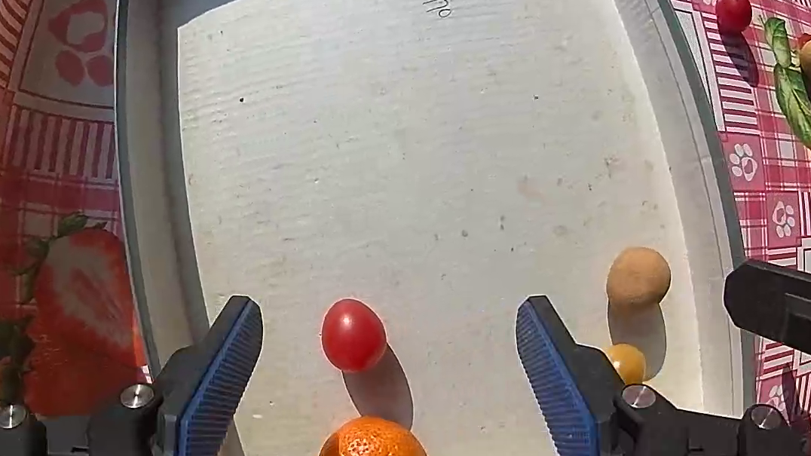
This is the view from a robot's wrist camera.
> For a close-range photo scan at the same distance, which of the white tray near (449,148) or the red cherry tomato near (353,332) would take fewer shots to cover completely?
the red cherry tomato
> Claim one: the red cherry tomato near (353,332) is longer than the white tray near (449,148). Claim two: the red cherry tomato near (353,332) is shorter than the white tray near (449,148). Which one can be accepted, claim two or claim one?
claim two
